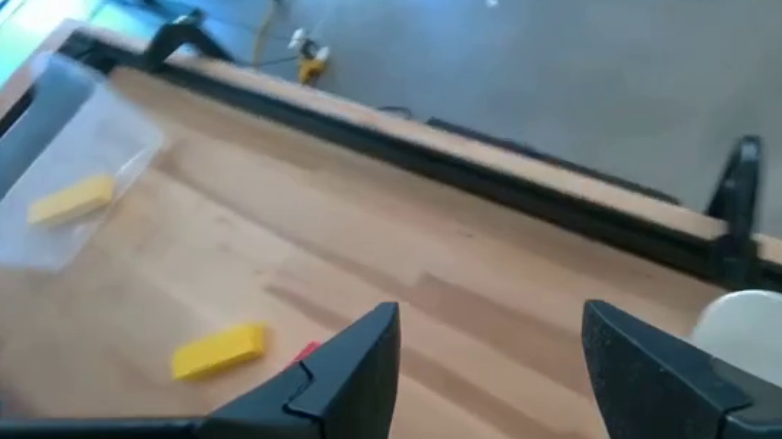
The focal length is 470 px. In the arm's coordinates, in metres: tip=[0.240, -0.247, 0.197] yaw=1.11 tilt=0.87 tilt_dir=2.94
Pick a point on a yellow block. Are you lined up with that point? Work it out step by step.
Yellow block: pixel (234, 346)
Going straight down, the gripper lands at: (569, 415)
Error right in the image ≈ -0.244 m
Error up in the image ≈ 0.055 m
Image right, in the arm's axes = (cos(yaw), sin(yaw)) = (cos(1.11), sin(1.11)) = (0.445, 0.896)
Image up, in the arm's axes = (-sin(yaw), cos(yaw)) = (-0.896, 0.445)
Move = error right × image right + error up × image up = -0.244 × (0.445, 0.896) + 0.055 × (-0.896, 0.445) = (-0.158, -0.194) m
Goal = tip + move = (0.240, -0.247) + (-0.158, -0.194) = (0.082, -0.441) m
Length of the move = √((-0.158)² + (-0.194)²) = 0.250 m
Lined up (within 0.02 m)? 0.250 ≥ 0.02, so no
